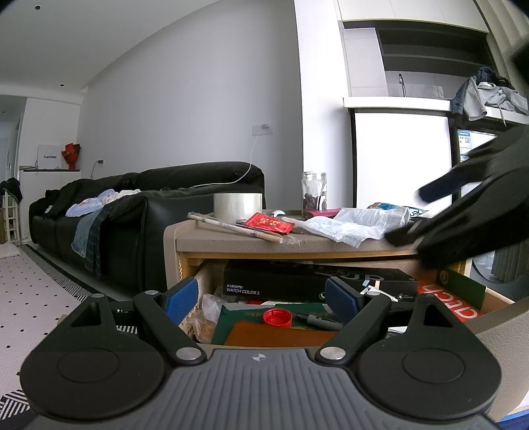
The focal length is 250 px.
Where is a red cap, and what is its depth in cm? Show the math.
Position in the image: (278, 318)
Opposite edges: (262, 315), (292, 319)
Size in pixels = √((292 - 262)² + (319 - 315)²) = 30 px
Real size ≈ 3.0 cm
Distance from the camera = focal length · real size / size in pixels = 250 · 3.0 / 30 = 25.0 cm
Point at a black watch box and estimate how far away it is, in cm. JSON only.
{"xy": [297, 285], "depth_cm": 28.9}
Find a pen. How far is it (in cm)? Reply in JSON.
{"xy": [319, 320], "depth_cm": 22.9}
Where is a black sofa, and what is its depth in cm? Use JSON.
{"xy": [132, 205], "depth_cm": 84.3}
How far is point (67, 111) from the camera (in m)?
2.82
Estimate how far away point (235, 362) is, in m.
0.05
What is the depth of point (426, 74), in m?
1.20
